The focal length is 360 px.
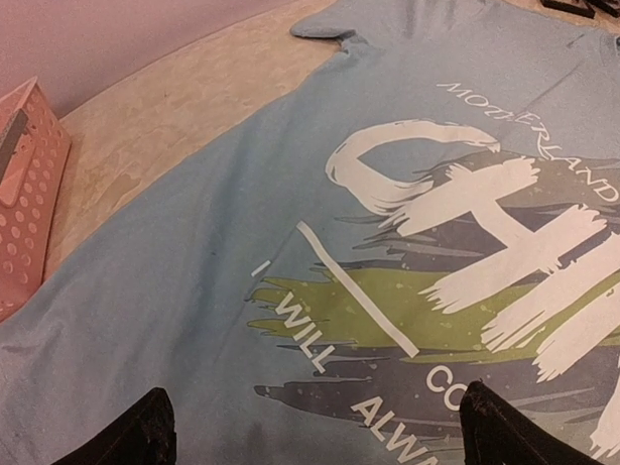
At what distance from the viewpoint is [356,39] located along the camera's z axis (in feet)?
0.927

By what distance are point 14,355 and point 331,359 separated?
226 mm

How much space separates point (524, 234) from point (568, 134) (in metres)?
0.097

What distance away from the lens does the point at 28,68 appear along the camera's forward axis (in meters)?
0.303

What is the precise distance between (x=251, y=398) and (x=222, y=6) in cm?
42.1

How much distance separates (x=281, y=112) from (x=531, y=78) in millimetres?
201

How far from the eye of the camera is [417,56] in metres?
0.259

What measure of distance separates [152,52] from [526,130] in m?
0.411

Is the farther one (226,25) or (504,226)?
(226,25)

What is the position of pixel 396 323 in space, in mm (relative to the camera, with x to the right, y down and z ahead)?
(40, 42, 157)

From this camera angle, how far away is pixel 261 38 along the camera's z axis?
12.77 inches

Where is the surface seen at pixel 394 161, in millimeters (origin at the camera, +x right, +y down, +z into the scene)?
(50, -42, 205)

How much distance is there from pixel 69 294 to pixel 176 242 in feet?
0.297

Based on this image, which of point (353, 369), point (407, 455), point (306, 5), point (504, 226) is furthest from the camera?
point (306, 5)

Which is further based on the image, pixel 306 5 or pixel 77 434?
pixel 306 5

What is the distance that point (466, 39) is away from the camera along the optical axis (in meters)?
0.264

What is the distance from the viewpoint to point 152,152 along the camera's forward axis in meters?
0.260

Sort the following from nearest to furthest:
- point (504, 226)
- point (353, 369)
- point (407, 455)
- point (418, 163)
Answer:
point (407, 455) < point (353, 369) < point (504, 226) < point (418, 163)

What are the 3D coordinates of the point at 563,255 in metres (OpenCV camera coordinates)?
(0.133, 0.012, 0.154)

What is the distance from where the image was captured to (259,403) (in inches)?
5.83

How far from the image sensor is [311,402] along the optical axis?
5.70 inches

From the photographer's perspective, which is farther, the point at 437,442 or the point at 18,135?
the point at 18,135

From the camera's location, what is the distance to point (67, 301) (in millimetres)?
198
